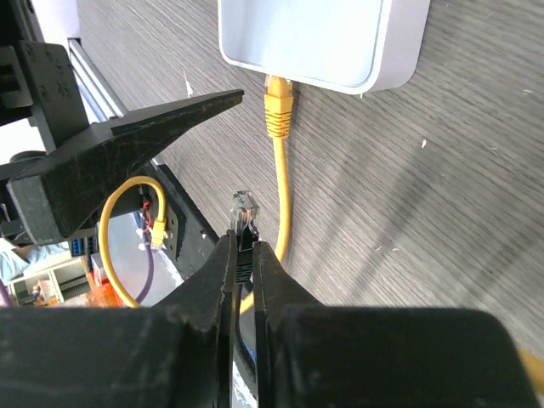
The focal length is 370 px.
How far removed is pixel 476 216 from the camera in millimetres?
134

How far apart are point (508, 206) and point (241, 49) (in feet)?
0.420

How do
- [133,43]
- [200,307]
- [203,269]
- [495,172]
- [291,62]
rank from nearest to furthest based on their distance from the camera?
[200,307]
[203,269]
[495,172]
[291,62]
[133,43]

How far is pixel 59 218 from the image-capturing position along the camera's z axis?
0.340 feet

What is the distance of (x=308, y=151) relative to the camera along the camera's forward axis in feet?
0.637

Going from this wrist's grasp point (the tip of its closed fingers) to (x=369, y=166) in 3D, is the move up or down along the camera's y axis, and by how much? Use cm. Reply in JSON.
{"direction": "up", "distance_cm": 3.4}

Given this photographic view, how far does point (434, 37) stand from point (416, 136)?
0.114ft

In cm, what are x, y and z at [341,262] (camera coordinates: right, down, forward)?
(3.7, 3.1, 19.8)

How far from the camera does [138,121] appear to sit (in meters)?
0.142

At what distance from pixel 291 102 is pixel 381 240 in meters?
0.080

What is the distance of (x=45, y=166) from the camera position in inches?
4.18

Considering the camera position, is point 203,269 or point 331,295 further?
point 331,295

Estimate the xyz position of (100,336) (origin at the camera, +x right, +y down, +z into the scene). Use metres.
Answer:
(-0.015, 0.012, 0.032)

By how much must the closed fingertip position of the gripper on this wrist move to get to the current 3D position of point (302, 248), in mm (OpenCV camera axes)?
(28, 9, 73)

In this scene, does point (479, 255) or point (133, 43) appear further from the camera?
point (133, 43)

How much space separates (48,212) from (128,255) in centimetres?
52.9

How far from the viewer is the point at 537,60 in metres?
0.108

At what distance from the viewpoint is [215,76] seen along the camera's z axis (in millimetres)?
248

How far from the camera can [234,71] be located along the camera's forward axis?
23.0 cm

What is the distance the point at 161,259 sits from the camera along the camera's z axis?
457 mm

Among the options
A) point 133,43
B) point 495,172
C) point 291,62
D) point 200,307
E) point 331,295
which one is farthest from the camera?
point 133,43

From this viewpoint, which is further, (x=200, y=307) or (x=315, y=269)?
(x=315, y=269)

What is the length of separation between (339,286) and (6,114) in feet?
0.570

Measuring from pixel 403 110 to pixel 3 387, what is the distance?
147 mm

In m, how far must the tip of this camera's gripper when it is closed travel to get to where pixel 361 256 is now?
0.066

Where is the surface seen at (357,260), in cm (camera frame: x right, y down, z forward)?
(4.3, 2.9, 18.8)

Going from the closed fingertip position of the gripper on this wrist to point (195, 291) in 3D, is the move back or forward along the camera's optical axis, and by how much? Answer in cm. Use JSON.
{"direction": "back", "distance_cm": 6.1}
